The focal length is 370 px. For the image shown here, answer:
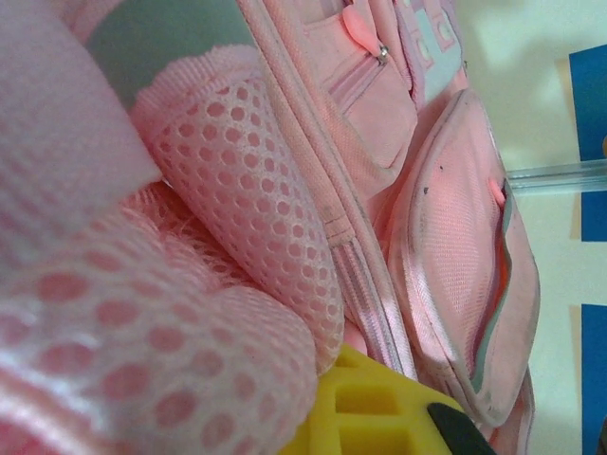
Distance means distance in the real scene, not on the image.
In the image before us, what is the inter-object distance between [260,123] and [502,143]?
70.9 centimetres

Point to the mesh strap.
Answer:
(237, 190)

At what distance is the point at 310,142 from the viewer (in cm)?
10.2

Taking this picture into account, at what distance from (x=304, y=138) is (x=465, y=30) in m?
0.497

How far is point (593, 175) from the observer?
0.652 m

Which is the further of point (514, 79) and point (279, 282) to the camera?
point (514, 79)

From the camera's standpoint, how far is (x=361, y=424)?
2.31 inches

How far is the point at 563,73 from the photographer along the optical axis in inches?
19.97

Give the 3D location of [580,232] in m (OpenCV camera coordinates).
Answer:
(0.482, 0.010, 0.642)

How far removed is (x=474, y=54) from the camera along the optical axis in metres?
0.514

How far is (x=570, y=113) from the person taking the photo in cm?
56.6

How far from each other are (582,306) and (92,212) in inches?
29.06

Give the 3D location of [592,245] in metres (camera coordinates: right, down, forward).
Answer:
(0.489, 0.031, 0.625)

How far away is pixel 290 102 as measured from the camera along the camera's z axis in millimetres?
99

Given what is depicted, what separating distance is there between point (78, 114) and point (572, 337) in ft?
2.393

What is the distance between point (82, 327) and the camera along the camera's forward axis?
39 millimetres

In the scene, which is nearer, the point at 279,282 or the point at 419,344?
the point at 279,282

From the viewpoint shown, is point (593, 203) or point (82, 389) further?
point (593, 203)
